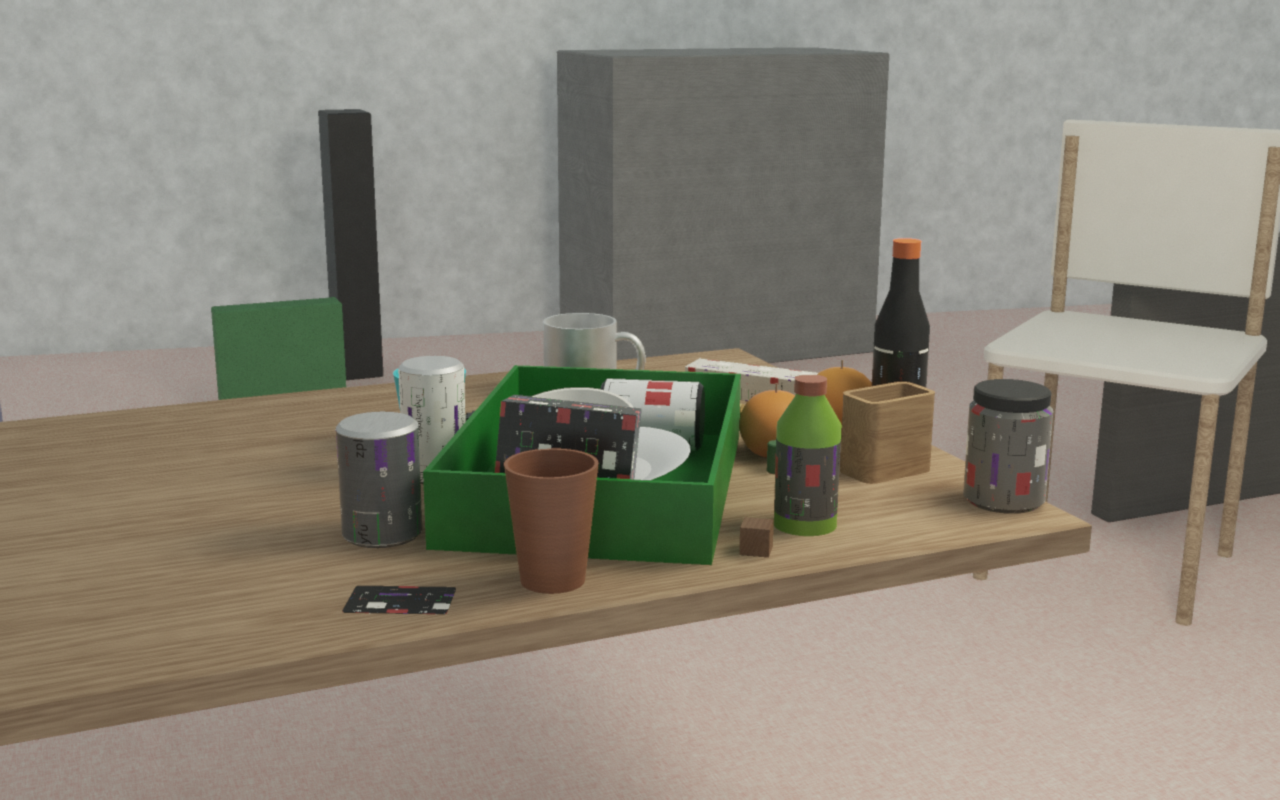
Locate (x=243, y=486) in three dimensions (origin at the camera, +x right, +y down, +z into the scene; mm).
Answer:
(-405, 88, 1445)

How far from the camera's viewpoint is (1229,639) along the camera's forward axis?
249.3cm

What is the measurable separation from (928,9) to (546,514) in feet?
13.087

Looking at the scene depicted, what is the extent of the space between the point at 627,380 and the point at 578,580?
1.263 feet

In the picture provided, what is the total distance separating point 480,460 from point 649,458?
175 millimetres

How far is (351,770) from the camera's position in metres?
2.062

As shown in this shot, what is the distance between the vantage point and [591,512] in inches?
46.87

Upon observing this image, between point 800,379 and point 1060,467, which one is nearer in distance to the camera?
point 800,379

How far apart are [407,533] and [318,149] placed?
3363 millimetres

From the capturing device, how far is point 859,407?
4.763 ft

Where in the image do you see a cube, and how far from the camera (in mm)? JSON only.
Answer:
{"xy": [756, 537], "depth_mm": 1266}

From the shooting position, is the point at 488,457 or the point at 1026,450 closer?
the point at 1026,450

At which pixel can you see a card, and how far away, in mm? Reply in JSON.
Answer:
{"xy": [400, 600], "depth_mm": 1174}

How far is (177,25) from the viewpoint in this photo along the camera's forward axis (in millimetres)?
4243

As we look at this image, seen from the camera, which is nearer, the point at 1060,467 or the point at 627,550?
the point at 627,550

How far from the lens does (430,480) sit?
4.147 feet

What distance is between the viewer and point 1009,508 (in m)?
1.371

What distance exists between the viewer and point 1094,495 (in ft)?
10.074

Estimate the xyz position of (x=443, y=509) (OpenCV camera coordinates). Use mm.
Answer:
(-176, 98, 1270)
